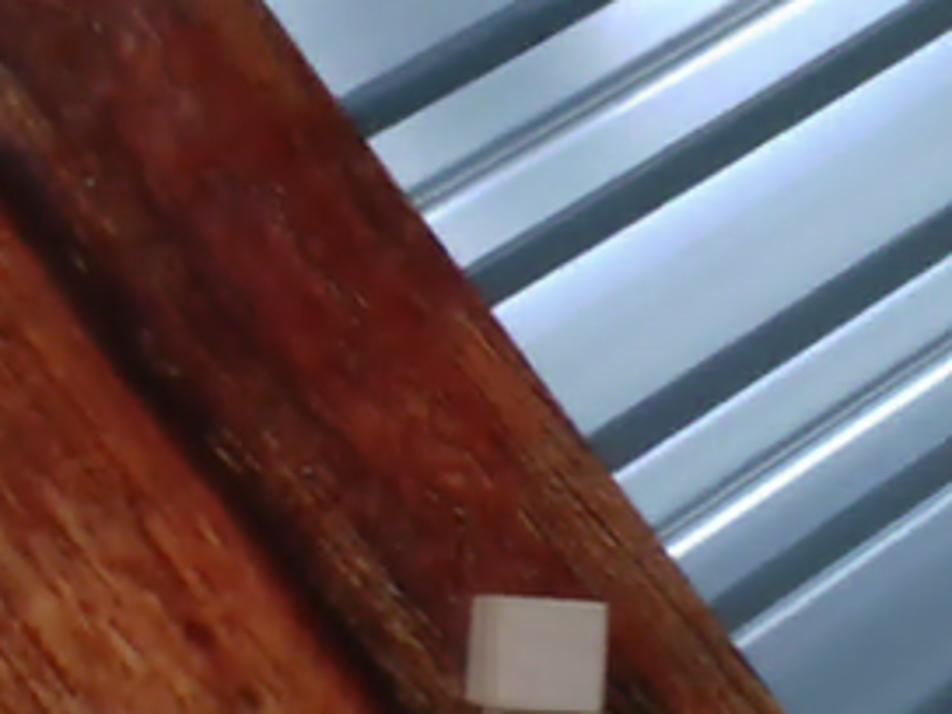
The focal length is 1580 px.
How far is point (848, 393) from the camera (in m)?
0.29
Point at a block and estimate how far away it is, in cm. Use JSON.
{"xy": [540, 635], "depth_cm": 26.5}
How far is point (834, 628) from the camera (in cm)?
28.8
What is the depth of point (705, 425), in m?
0.29
